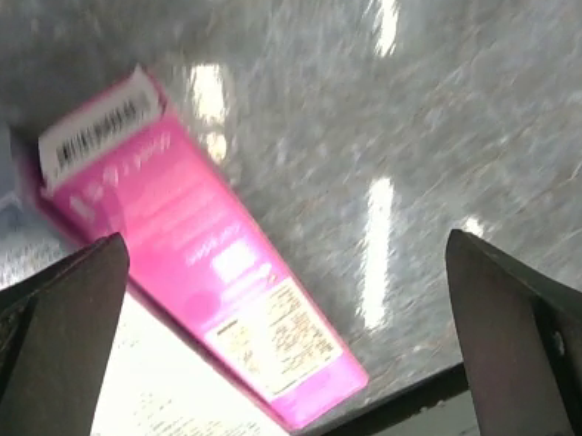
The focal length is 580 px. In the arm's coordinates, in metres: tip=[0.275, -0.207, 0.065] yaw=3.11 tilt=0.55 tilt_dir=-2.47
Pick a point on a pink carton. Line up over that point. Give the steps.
Pink carton: pixel (124, 169)
Where the gripper would land: (214, 152)
Gap right in the image: about -0.034 m
Gap up in the image: about 0.019 m (measured in the arm's xy plane; from this camera angle, the point appears below the landing spot)
Image right, in the arm's axes = (cos(yaw), sin(yaw)) = (cos(3.11), sin(3.11)) = (-1.000, 0.032)
Image up, in the arm's axes = (-sin(yaw), cos(yaw)) = (-0.032, -1.000)
Move = gap right * image right + gap up * image up = -0.034 * (-1.000, 0.032) + 0.019 * (-0.032, -1.000) = (0.033, -0.020) m
Goal = tip + move = (0.275, -0.207) + (0.033, -0.020) = (0.308, -0.227) m
Length of the move = sqrt(0.033^2 + (-0.020)^2) = 0.039 m
Lined up before the move (within 0.02 m)? 0.039 >= 0.02, so no
